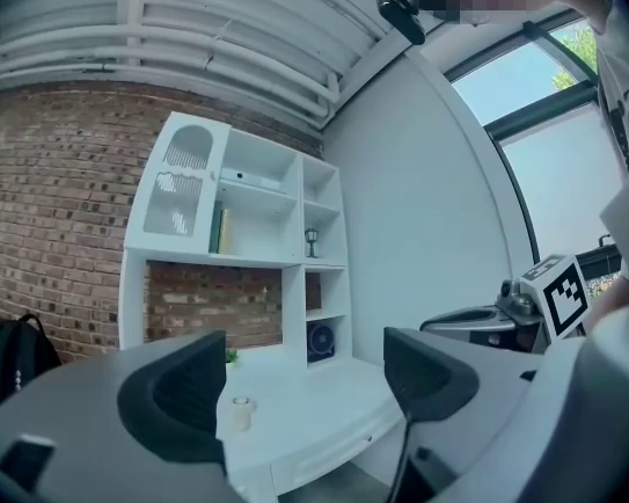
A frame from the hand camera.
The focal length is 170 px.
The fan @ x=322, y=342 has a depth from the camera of 89.9 centimetres.
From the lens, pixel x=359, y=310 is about 111.6 centimetres away.
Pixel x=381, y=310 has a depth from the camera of 99.8 centimetres.
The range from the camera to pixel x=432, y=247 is 81.8 centimetres.
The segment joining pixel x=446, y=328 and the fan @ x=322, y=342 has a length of 85.4 centimetres.
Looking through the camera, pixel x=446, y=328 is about 15.7 centimetres away.
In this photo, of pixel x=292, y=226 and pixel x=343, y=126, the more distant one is pixel x=343, y=126.
